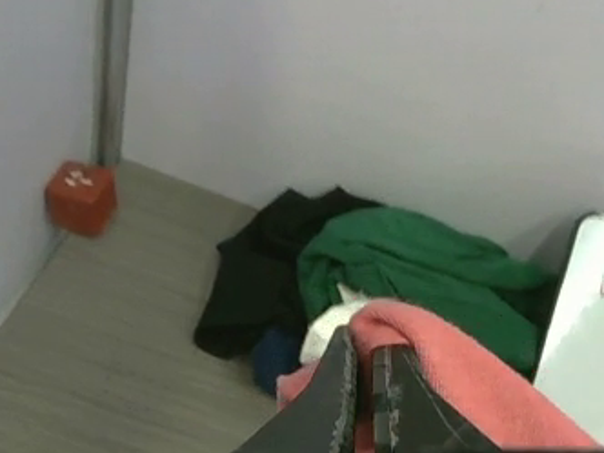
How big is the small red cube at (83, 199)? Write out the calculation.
Actual span ≈ 7.8 cm
Opposite edges: (44, 193), (117, 205)
Span in pixels = √((117 − 44)² + (205 − 193)²) = 74 px
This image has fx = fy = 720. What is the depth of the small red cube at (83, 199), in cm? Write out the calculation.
Distance = focal length × actual span / span in pixels = 720 × 7.8 / 74 = 75.9 cm
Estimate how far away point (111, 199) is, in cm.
79.7
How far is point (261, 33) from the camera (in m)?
0.727
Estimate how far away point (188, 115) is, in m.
0.820
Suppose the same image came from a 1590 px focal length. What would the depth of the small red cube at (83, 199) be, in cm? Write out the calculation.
Distance = focal length × actual span / span in pixels = 1590 × 7.8 / 74 = 167.6 cm
